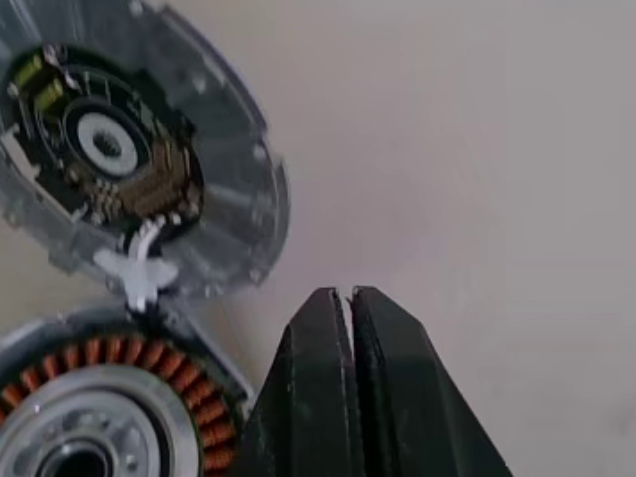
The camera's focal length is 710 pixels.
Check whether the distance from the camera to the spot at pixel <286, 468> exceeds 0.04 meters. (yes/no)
Yes.
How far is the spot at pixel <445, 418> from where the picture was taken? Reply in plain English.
The camera is separated from the spot at pixel <445, 418> by 0.072 meters.
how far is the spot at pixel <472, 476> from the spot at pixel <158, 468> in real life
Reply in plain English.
The distance separating the spot at pixel <158, 468> and the spot at pixel <472, 476> is roughly 0.106 meters.
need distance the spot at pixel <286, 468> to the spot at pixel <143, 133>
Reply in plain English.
The distance from the spot at pixel <286, 468> to the spot at pixel <143, 133> is 0.097 meters.
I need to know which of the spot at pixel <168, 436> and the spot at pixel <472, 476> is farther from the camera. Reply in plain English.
Between the spot at pixel <168, 436> and the spot at pixel <472, 476>, the more distant from the lens is the spot at pixel <168, 436>.
